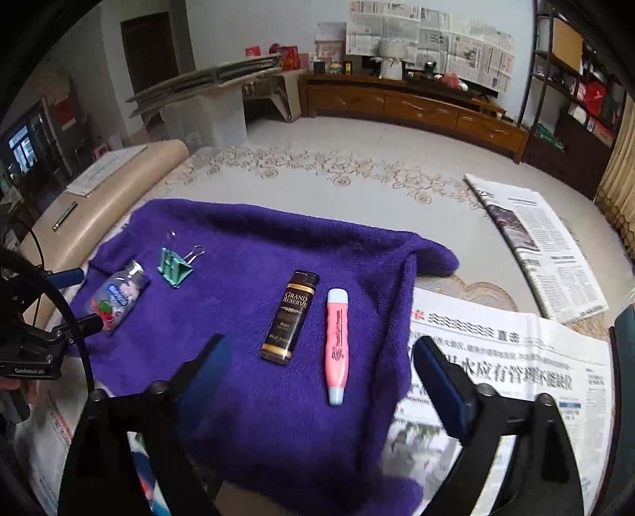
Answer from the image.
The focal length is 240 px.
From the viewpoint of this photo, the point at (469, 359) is 164 millimetres away.
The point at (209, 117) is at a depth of 1080 millimetres.
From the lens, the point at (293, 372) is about 164 millimetres away.
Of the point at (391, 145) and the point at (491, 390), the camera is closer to the point at (491, 390).
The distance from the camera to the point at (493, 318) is 182 millimetres.
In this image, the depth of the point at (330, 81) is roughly 1479 millimetres.
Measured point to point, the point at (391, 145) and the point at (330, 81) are 796 millimetres apart.
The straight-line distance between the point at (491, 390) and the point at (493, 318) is 155 millimetres.
